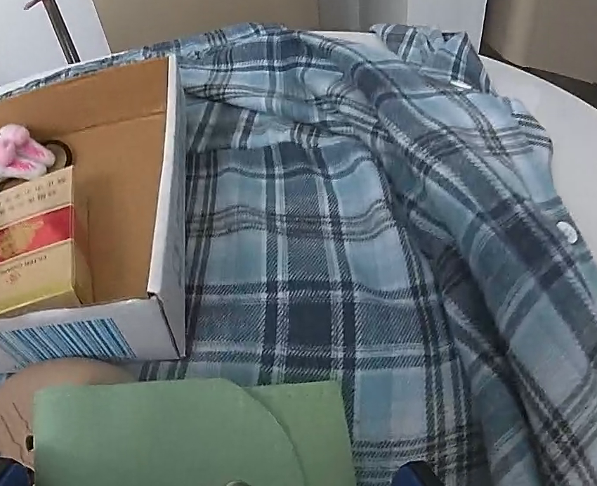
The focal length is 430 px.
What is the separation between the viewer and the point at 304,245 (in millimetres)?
185

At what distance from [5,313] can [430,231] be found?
17.4cm

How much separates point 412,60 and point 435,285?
21.1 centimetres

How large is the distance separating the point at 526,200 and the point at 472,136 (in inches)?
1.69

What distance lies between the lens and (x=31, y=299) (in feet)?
0.449

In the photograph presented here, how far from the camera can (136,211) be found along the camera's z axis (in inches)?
7.91

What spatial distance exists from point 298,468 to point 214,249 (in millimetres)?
103

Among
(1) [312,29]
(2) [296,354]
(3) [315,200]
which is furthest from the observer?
(1) [312,29]

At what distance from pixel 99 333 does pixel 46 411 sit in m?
0.033

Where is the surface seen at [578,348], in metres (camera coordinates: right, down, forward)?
(0.092, 0.027, 0.115)

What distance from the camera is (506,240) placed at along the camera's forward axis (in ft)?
0.463

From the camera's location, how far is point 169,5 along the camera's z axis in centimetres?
88.9

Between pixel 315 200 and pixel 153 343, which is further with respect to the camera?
pixel 315 200

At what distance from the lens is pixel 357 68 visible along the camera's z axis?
0.694ft

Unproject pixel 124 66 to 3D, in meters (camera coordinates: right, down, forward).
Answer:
(-0.098, -0.113, 0.235)

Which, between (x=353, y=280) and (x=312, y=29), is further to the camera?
(x=312, y=29)

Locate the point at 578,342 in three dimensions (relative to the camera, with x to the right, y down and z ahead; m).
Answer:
(0.093, 0.025, 0.117)

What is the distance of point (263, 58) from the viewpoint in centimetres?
28.9

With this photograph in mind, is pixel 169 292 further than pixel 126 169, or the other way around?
pixel 126 169

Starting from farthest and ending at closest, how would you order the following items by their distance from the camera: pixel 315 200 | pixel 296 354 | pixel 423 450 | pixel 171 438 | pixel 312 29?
pixel 312 29, pixel 315 200, pixel 296 354, pixel 423 450, pixel 171 438

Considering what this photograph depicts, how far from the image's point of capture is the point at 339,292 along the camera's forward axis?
16.7 cm

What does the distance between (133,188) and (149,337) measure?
4.23 inches

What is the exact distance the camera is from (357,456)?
0.126m
